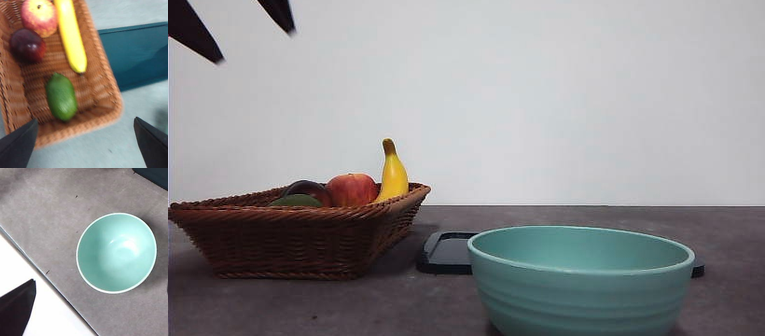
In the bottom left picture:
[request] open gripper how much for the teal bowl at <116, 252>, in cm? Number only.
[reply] 11.7
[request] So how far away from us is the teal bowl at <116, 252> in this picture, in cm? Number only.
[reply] 36.4
